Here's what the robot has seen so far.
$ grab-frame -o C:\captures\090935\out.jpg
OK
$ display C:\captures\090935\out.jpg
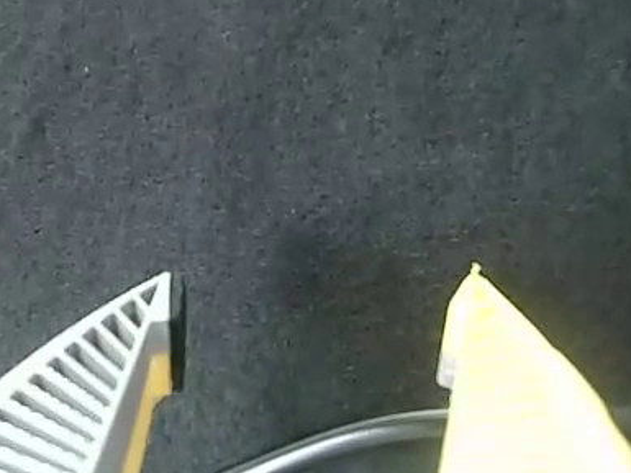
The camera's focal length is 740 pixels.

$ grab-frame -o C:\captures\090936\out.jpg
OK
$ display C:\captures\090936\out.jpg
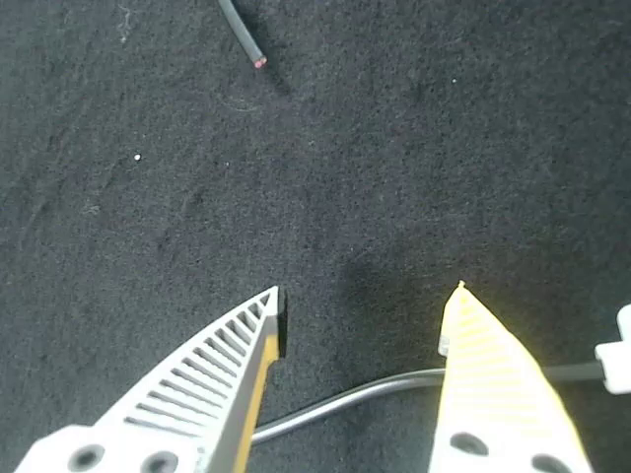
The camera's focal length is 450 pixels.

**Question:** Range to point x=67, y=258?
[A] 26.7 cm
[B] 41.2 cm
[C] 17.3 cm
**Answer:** C

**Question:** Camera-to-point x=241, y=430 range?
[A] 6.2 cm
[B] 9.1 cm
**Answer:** B

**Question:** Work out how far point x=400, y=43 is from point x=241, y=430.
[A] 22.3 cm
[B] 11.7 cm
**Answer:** B

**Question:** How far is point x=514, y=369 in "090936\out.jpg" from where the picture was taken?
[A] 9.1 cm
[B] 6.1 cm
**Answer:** A

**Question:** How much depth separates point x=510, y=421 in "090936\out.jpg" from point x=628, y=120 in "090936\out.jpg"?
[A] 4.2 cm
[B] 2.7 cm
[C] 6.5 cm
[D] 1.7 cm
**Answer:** A

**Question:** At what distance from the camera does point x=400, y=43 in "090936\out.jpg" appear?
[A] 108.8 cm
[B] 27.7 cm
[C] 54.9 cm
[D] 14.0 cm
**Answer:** D

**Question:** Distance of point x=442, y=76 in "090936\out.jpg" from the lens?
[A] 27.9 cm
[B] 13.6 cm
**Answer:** B

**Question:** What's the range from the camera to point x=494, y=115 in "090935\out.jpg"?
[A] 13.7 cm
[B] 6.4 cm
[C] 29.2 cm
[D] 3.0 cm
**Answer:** A

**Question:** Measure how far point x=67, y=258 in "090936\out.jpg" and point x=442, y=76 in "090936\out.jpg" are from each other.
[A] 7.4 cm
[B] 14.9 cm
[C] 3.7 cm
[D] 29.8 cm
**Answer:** B

